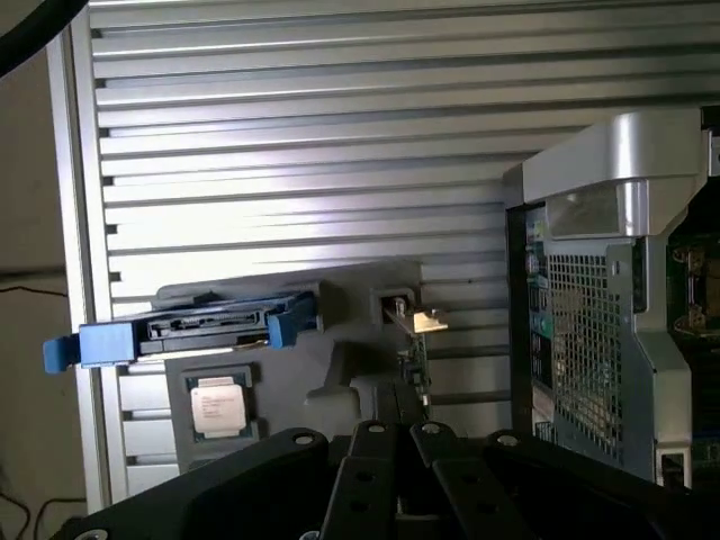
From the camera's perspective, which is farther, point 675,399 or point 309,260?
point 309,260

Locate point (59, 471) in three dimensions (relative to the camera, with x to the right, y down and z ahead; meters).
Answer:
(-0.908, 0.596, 1.322)

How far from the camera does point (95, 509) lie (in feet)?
1.25

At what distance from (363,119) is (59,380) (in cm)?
138.2

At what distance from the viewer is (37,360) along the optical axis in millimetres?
1311

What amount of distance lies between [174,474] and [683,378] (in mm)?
375

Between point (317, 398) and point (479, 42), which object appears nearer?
point (317, 398)

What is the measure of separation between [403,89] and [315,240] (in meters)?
0.14

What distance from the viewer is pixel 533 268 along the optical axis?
1.099 ft

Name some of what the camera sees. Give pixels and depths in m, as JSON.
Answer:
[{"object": "disk", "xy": [208, 326], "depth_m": 0.215}]

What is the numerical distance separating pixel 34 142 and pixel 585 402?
5.127 ft

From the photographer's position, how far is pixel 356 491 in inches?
3.16

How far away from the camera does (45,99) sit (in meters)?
1.28

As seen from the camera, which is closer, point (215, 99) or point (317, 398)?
point (317, 398)

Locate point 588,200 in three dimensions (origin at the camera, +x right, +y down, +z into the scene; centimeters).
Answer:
(12.6, -4.1, 24.2)

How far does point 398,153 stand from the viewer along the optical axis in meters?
0.36

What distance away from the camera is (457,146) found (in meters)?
0.36

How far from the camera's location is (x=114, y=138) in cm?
36.7
